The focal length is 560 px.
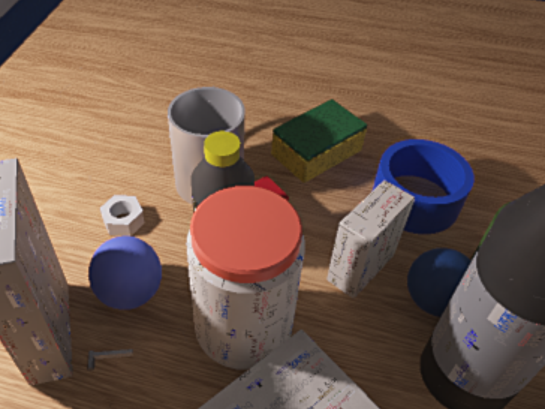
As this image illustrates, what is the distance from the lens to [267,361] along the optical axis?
458mm

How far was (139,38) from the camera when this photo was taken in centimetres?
81.3

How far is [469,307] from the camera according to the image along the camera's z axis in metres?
0.398

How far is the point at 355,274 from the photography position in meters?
0.514

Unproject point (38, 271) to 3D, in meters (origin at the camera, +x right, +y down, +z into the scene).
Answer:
(-0.174, 0.050, 0.404)

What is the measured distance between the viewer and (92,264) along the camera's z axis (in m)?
0.483

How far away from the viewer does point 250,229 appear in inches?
15.74

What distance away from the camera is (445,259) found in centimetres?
50.0

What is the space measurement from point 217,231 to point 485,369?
0.706 feet

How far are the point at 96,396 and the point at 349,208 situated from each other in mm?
318

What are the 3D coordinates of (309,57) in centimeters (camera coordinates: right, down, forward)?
(5.1, -20.8, 79.8)

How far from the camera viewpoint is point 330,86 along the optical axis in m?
0.756

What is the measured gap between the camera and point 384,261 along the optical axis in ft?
1.820

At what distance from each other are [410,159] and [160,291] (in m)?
0.308

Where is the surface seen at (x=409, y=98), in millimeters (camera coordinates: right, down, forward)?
(177, -139, 747)
